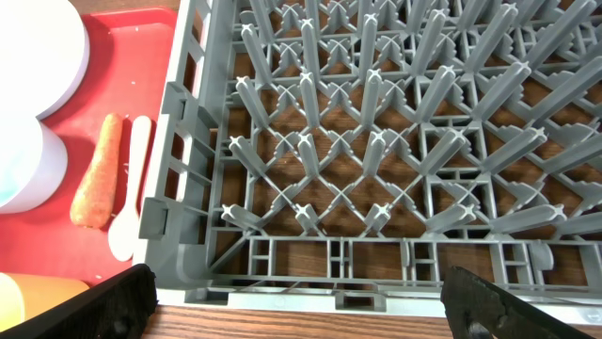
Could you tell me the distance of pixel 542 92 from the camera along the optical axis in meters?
0.296

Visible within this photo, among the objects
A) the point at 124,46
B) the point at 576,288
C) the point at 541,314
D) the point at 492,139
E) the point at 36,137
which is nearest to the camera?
the point at 541,314

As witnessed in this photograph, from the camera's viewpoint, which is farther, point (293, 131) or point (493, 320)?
point (293, 131)

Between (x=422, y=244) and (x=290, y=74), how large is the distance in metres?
0.218

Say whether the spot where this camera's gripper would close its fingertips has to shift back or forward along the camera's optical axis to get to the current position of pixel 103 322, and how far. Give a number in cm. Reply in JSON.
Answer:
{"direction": "back", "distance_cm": 2.3}

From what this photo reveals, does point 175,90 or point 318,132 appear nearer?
point 175,90

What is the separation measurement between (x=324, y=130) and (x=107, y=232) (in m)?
0.249

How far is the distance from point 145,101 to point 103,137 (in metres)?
0.064

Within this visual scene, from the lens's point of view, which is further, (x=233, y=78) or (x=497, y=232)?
(x=233, y=78)

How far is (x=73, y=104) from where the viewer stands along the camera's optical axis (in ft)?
1.238

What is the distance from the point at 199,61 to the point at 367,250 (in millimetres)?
239

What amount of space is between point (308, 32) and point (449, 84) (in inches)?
4.75

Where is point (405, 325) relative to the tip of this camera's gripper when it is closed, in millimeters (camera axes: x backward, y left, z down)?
(-117, -76, 75)

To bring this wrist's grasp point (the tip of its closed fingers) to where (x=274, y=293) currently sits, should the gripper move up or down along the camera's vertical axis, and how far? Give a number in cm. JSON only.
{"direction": "down", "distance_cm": 4.3}

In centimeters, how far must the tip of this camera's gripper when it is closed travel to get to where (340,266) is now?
17.9

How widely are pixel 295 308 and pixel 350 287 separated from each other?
92 mm

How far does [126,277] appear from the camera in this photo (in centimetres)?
8.0

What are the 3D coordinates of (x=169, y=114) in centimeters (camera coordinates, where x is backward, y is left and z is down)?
(-23.6, 9.9, -4.2)

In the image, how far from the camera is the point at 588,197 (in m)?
0.251

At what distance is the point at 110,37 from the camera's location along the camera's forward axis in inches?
15.85

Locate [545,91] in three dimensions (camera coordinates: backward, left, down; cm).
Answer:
(-29.6, -24.2, -7.5)

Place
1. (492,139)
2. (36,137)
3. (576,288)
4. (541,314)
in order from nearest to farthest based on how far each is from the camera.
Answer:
(541,314), (576,288), (492,139), (36,137)

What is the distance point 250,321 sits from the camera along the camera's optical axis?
230mm

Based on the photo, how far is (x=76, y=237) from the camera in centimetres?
32.1

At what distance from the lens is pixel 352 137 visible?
30.1cm

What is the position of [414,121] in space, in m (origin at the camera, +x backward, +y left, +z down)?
(-0.300, -0.114, -0.047)

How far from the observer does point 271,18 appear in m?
0.364
